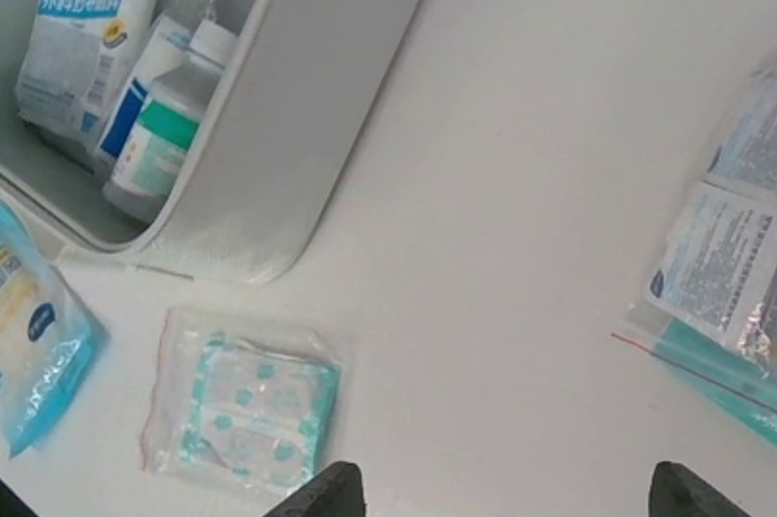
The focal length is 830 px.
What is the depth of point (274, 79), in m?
0.34
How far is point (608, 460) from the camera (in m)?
0.33
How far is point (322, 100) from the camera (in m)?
0.36
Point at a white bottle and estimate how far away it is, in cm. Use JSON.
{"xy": [149, 168], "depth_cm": 39.1}
